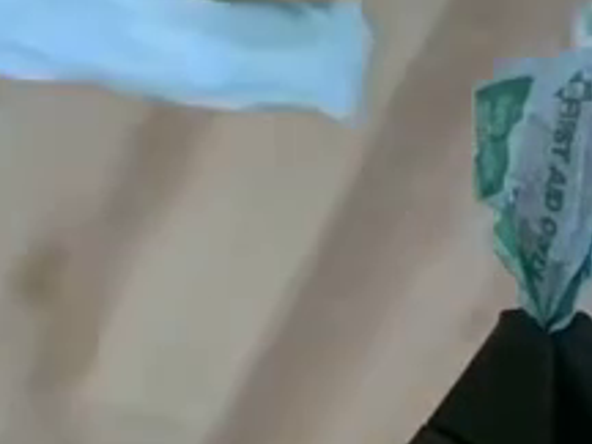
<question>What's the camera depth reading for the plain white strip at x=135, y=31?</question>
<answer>18.1 centimeters.</answer>
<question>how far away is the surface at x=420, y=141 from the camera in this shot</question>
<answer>20.2 centimeters.</answer>
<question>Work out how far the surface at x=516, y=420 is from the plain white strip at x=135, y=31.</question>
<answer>13.0 centimeters.</answer>
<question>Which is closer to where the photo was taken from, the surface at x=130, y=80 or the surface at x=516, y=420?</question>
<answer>The surface at x=516, y=420.</answer>
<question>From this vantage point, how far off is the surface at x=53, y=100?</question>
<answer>18.9 centimeters.</answer>
